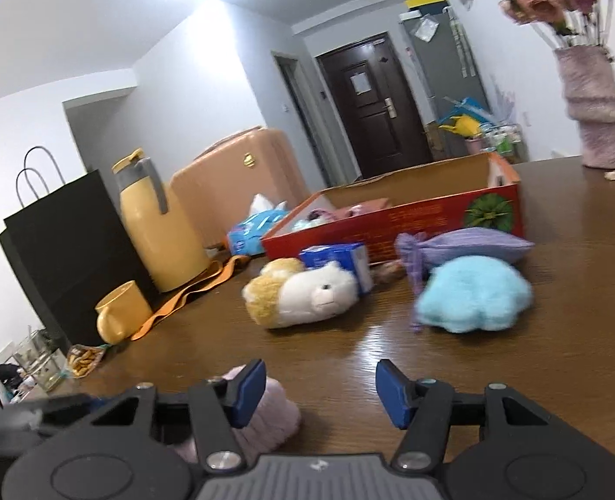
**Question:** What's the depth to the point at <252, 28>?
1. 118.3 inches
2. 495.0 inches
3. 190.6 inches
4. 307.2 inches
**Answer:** 1

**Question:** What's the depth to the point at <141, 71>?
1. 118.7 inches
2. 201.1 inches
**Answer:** 1

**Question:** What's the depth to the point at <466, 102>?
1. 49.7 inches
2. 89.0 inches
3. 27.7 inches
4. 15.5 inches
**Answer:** 2

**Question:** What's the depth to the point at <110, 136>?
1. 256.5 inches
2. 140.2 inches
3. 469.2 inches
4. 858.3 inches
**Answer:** 2

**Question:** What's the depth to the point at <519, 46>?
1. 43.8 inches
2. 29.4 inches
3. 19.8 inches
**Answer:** 1

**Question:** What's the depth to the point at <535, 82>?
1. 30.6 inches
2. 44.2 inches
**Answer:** 2

